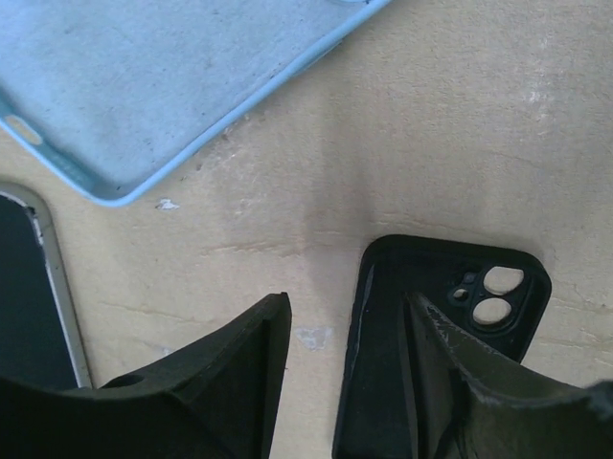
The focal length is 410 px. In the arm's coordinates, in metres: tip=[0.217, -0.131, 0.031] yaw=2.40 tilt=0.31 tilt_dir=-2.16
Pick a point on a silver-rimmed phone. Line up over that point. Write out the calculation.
Silver-rimmed phone: at (3, 288)
Where the gripper would land: (350, 266)
Error right in the picture: about -0.142 m
Error up in the picture: about -0.008 m
Picture right, in the arm's axes = (cos(yaw), sin(yaw)) = (cos(2.40), sin(2.40)) = (-0.737, 0.675)
Picture up, in the arm's axes = (-sin(yaw), cos(yaw)) = (-0.675, -0.737)
Move = error right * picture right + error up * picture up = -0.142 * (-0.737, 0.675) + (-0.008) * (-0.675, -0.737) = (0.110, -0.090) m
Target = tip + move = (0.217, -0.131) + (0.110, -0.090) = (0.327, -0.221) m
Distance to move = sqrt(0.110^2 + (-0.090)^2) = 0.142 m
Already lined up (within 0.02 m)? 0.142 >= 0.02, so no
